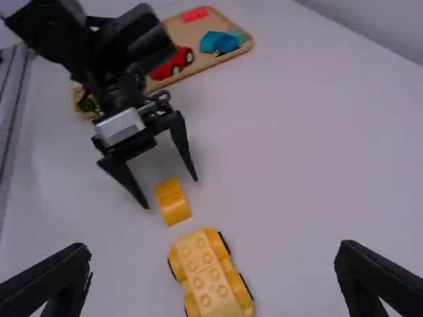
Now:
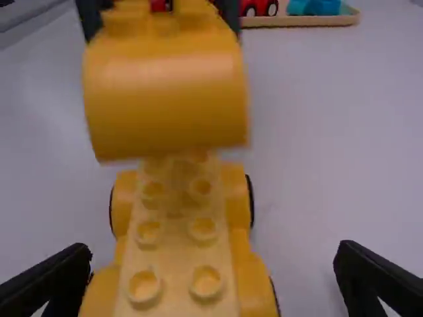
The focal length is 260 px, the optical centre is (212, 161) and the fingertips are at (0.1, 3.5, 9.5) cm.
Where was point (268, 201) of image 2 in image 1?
[233, 233]
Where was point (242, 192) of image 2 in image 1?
[219, 244]
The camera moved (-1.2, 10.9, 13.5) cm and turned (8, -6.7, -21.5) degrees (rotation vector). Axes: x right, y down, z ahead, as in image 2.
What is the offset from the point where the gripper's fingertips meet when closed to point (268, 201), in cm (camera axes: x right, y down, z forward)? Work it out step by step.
Match in image 1: (233, 233)
Lens distortion: small
Without the rotation = (233, 233) rotated by (-8, 6.7, 21.5) degrees = (228, 283)
Disparity in y = 283 - 201 = 82 px
Pixels from centre = 283 - 161 = 122 px
Depth = (focal length * move down - pixels from centre * move ahead) / disparity = (260 * 10.9 - 122 * 13.5) / 82 = (2834 - 1647) / 82 = 1187 / 82 = 14.5 cm
Right of the camera = (x - centre x) * depth / focal length = (268 - 212) * 14.5 / 260 = 3.1 cm
Down from the camera = (y - centre y) * depth / focal length = (201 - 161) * 14.5 / 260 = 2.2 cm
Offset = (right, down, depth) - fingertips = (3.1, 2.2, 14.5) - (0.1, 3.5, 9.5) = (3.0, -1.3, 5.0) cm
Between the fingers? no
